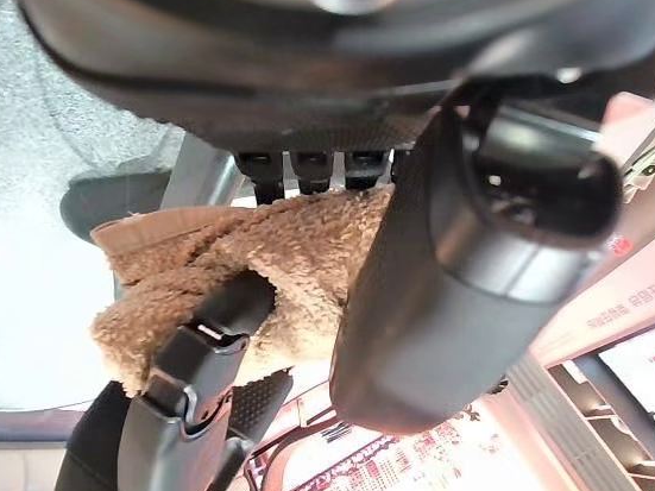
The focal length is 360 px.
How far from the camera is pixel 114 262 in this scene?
13.7 centimetres

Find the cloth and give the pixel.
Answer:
[232,260]

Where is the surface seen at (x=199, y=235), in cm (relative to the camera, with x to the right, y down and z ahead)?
(-4.7, -0.3, 13.2)

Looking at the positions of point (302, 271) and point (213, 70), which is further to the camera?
point (302, 271)

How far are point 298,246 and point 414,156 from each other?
5.6 cm

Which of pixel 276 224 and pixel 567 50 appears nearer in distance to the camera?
pixel 567 50

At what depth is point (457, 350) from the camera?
0.214ft

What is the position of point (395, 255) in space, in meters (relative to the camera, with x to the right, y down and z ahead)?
(0.013, 0.002, 0.067)

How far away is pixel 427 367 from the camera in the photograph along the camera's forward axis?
71mm

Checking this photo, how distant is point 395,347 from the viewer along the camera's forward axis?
72 millimetres

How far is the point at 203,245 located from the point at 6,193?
68.1 cm

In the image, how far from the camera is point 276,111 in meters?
0.059

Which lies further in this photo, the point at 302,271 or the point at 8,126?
the point at 8,126

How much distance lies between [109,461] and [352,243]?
18.0 centimetres

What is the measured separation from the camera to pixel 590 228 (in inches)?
2.01

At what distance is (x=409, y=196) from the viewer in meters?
0.063

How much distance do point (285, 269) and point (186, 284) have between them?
3.8 centimetres

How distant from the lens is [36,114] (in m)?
0.539
